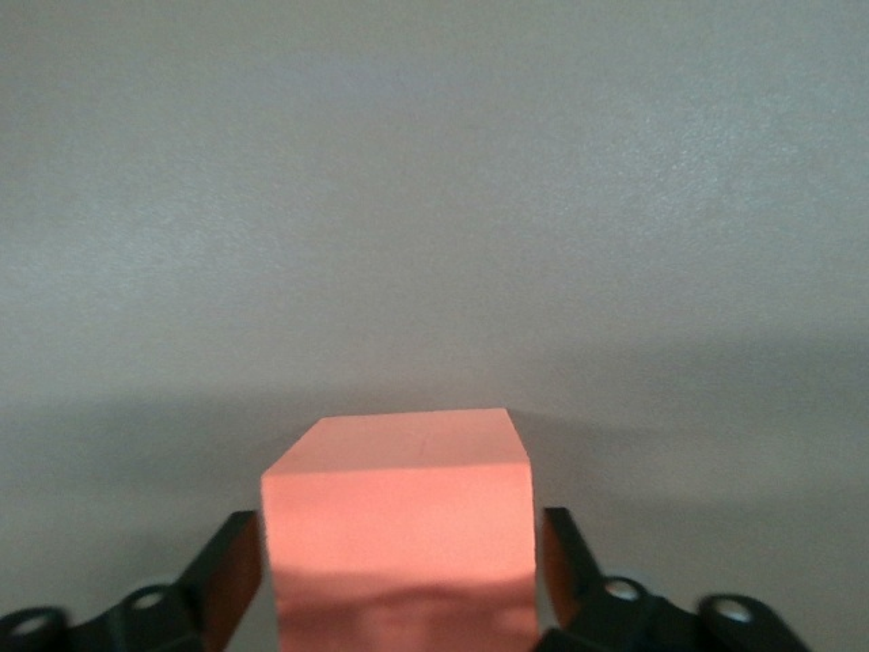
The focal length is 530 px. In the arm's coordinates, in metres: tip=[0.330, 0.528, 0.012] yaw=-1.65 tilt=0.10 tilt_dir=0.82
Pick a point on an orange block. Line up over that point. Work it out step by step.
Orange block: pixel (394, 516)
Spot straight below the gripper: (403, 519)
Offset right in the image ≈ 0.005 m
Offset up in the image ≈ 0.021 m
Image right, in the arm's axes = (cos(yaw), sin(yaw)) = (cos(-1.65), sin(-1.65)) = (-0.079, -0.997)
Image up, in the arm's axes = (-sin(yaw), cos(yaw)) = (0.997, -0.079)
Move = offset right · image right + offset up · image up = 0.005 · (-0.079, -0.997) + 0.021 · (0.997, -0.079) = (0.021, -0.007) m
New position = tip + move = (0.330, 0.528) + (0.021, -0.007) = (0.351, 0.521) m
Length of the move = √(0.021² + (-0.007)²) = 0.022 m
Lined up before the move (within 0.02 m)? 0.022 ≥ 0.02, so no
